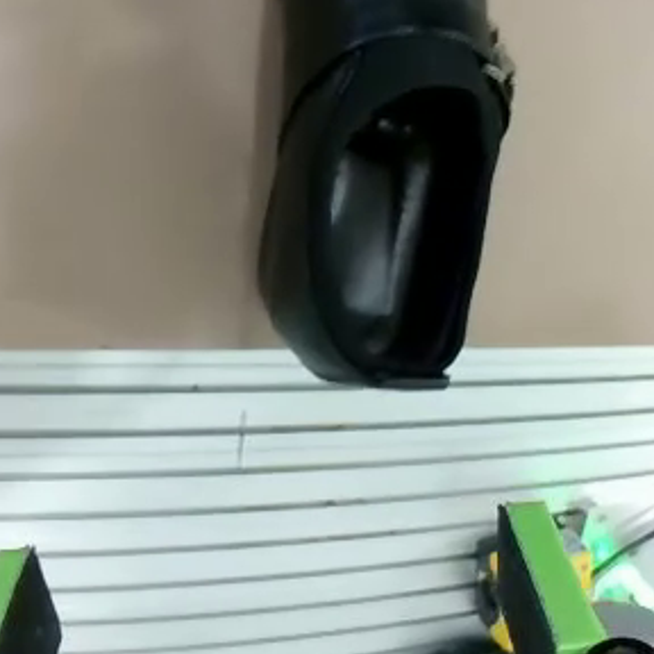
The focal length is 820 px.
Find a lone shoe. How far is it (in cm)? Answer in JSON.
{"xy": [380, 94], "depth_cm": 24.1}
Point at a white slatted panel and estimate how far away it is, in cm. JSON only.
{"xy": [94, 457], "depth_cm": 50.9}
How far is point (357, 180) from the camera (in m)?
0.270
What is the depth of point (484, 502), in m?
0.606
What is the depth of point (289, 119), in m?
0.274
